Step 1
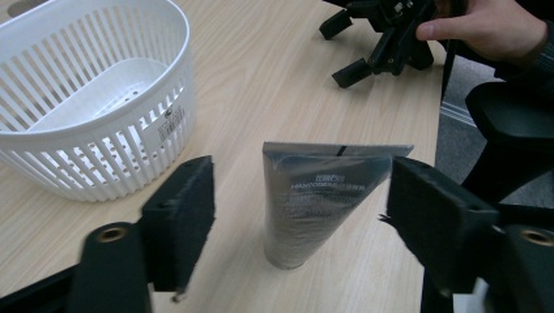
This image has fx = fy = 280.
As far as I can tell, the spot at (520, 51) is 30.2 cm from the camera.
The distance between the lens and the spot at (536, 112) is 31.8 cm.
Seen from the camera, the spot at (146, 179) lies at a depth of 23.2 cm.
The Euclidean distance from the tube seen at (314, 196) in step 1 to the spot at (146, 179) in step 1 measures 16.5 cm.
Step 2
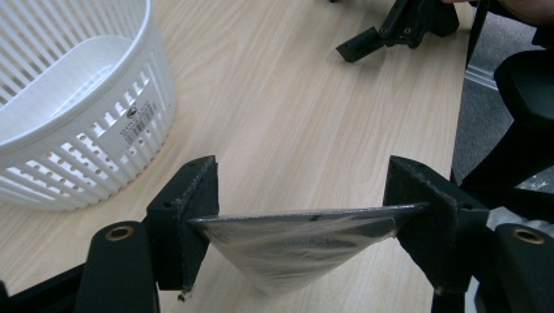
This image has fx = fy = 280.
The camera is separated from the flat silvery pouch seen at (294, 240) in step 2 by 7.5 cm.
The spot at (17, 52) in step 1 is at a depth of 19.8 cm.
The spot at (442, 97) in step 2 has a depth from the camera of 29.0 cm.
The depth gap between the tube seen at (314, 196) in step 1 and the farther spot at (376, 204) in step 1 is 14.4 cm.
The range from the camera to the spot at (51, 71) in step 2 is 22.2 cm.
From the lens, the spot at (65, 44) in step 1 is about 22.5 cm away.
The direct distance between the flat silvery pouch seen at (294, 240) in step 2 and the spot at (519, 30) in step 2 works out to 187.3 cm.
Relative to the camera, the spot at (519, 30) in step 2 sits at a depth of 137.9 cm.
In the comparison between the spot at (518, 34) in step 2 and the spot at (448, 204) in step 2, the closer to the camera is the spot at (448, 204) in step 2.
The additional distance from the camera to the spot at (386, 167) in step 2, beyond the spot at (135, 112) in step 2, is 7.6 cm.
